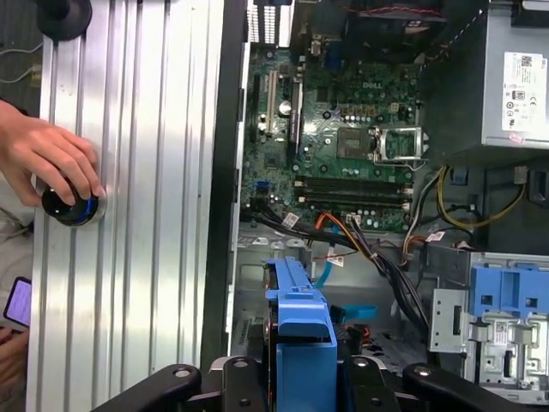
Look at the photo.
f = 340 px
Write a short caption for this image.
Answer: A robot gripper poised over an open desktop computer case.
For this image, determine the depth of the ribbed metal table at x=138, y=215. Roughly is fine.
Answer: 49 centimeters
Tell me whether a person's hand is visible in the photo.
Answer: Yes, on the left.
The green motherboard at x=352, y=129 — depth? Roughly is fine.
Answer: 47 centimeters
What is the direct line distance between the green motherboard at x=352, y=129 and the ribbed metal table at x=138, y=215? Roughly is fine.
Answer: 32 centimeters
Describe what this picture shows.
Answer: A blue and black gripper reaches over an open computer case with a green motherboard and cables, while a person's hand rests on a round black device on a ribbed metal surface to the left.
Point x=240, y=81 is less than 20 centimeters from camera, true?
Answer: no
